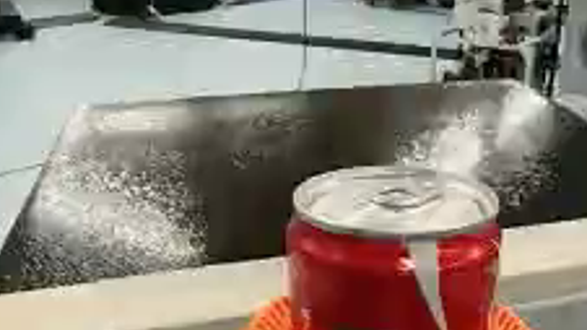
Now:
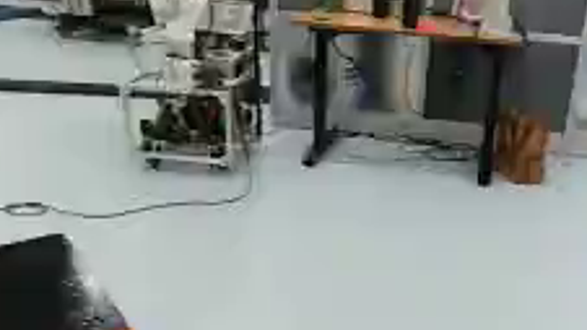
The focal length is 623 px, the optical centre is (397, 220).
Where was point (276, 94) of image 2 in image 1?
[566, 60]
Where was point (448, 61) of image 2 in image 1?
out of view
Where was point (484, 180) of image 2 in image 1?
out of view
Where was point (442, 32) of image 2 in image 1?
out of view
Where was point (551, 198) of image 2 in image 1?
out of view
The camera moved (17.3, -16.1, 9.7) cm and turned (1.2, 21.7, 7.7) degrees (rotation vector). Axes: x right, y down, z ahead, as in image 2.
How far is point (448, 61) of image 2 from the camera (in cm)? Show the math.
In image 1: out of view, so can't triangulate
Depth ≈ 346.9 cm
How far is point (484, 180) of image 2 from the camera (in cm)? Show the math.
In image 1: out of view, so can't triangulate
Depth ≈ 316.1 cm
